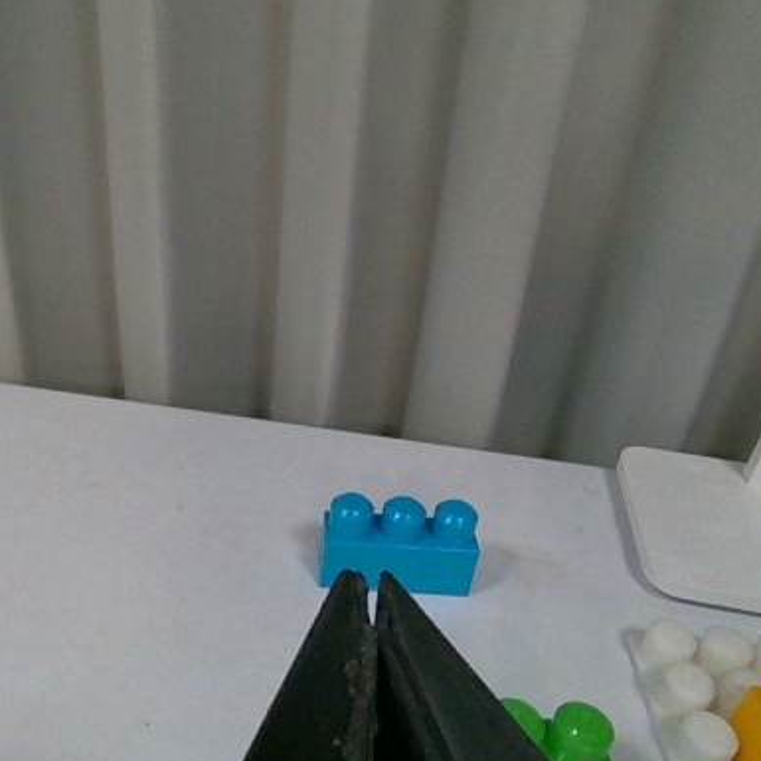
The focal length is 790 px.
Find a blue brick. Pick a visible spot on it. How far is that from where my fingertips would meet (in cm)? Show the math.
Where the fingertips would meet: at (361, 593), depth: about 10.2 cm
Blue brick: at (425, 552), depth: about 48.8 cm
Ahead = object depth - fingertip depth = 48.8 - 10.2 = 38.6 cm
Right of the fingertips: about 7.9 cm
Down from the fingertips: about 4.5 cm
Straight-line distance = sqrt(ahead^2 + right^2 + down^2) = sqrt(38.6^2 + 7.9^2 + 4.5^2) = 39.7 cm
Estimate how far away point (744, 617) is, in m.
0.514
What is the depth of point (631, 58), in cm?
56.0
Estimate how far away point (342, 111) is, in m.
0.577
